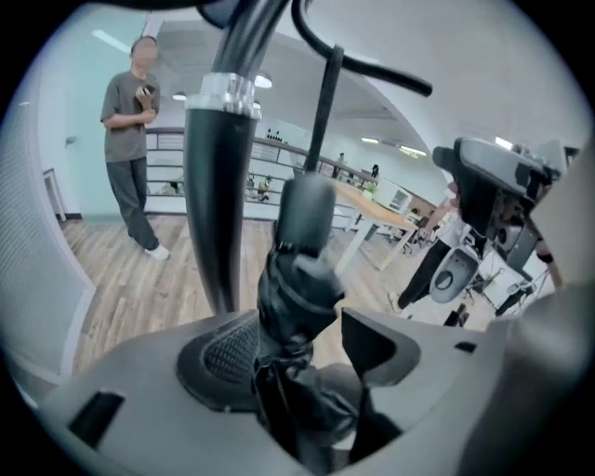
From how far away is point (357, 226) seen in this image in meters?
2.572

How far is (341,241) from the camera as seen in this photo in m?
2.115

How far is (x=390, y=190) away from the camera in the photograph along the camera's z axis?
1.278 m

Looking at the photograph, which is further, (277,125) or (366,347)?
(277,125)

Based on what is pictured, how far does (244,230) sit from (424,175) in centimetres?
549.0

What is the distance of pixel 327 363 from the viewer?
699mm

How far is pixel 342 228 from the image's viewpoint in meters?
2.494

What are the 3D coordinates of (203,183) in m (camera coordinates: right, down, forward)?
(-0.063, -0.036, 0.077)

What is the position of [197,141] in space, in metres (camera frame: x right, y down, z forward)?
(-0.060, -0.057, 0.061)

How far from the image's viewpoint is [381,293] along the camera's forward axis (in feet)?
4.553

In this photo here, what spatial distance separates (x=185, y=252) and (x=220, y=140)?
1.384 metres

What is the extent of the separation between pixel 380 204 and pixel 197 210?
1.631 m

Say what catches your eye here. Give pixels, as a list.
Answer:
- folded black umbrella (296, 297)

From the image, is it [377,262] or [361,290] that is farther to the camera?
[377,262]

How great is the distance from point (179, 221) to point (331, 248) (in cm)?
190.9

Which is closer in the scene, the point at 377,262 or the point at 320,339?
the point at 320,339

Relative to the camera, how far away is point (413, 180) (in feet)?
12.461

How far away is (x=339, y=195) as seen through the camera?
1.288 m
